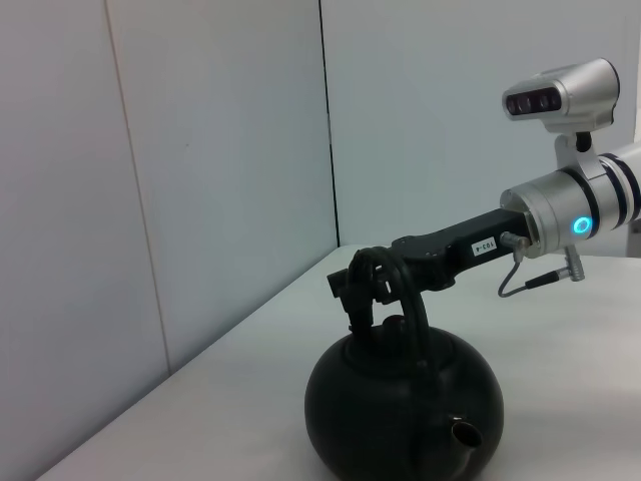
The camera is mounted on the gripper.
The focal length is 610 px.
**From where this photo was taken, how far away is the point at (261, 58)? In mm, please. Tell me briefly.**
Roughly 727 mm.

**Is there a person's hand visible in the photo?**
No, there is no person's hand visible in the photo.

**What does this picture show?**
A silver and black robot arm with a camera mounted on it reaches its gripper to the top of a round black teapot on a white surface, with pale panels behind.

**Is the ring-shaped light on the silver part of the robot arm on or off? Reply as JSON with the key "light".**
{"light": "on"}

**How far from the camera would you say the handle near (409, 305) is? In mm, please. Tell me briefly.**
Roughly 384 mm.

**Are the camera and the point at (474, 251) less than 200 mm apart? Reply YES or NO.**
NO

**what's the real distance the handle near (409, 305) to the point at (261, 58)
In mm, please. Tell me briefly.**
About 446 mm.

